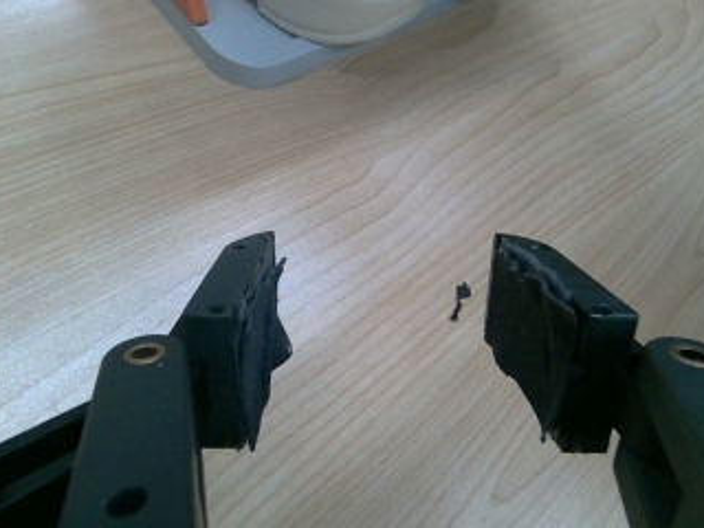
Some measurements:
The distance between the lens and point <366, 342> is 0.18 meters.
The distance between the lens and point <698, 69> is 0.35 meters.
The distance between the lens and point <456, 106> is 0.24 meters.
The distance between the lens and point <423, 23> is 0.26 meters.
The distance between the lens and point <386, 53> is 0.24 meters.
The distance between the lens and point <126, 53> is 0.19 meters.
